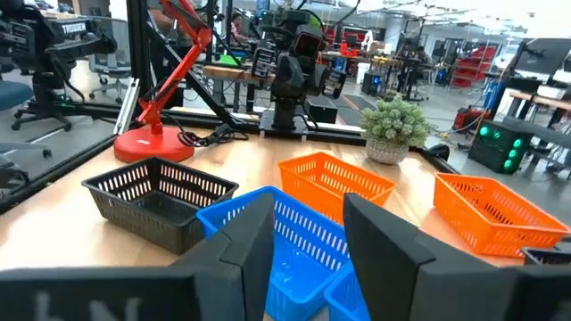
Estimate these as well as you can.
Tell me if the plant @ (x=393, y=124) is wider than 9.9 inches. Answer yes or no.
No.
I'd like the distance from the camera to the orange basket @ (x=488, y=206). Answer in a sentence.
Its depth is about 19.1 inches.
